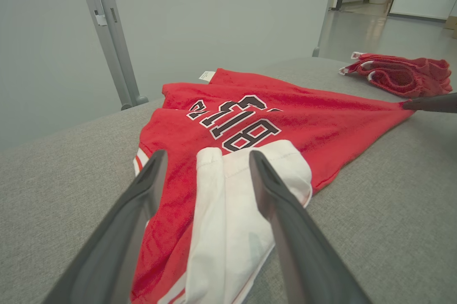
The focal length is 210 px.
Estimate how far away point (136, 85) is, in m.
0.68
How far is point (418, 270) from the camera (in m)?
0.15
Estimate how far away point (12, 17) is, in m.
0.44
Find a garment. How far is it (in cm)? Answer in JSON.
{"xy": [411, 78], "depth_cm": 33.2}
